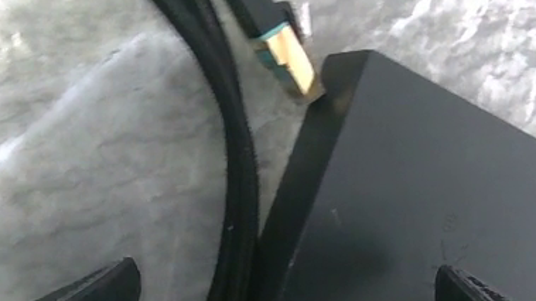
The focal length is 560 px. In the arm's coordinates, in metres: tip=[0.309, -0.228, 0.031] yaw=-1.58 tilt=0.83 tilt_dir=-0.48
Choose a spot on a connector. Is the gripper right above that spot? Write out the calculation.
Connector: pixel (266, 19)
Spot straight below the gripper: (281, 275)
Offset right in the image: about -0.002 m
Offset up in the image: about 0.067 m
Image right, in the arm's axes = (cos(yaw), sin(yaw)) = (cos(-1.58), sin(-1.58)) = (-0.009, -1.000)
Image up, in the arm's axes = (-sin(yaw), cos(yaw)) = (1.000, -0.009)
Move = offset right * image right + offset up * image up = -0.002 * (-0.009, -1.000) + 0.067 * (1.000, -0.009) = (0.067, 0.001) m
New position = tip + move = (0.309, -0.228) + (0.067, 0.001) = (0.376, -0.227) m
Distance to move = sqrt(0.067^2 + 0.001^2) = 0.067 m
Lined up (within 0.02 m)? 0.067 >= 0.02, so no
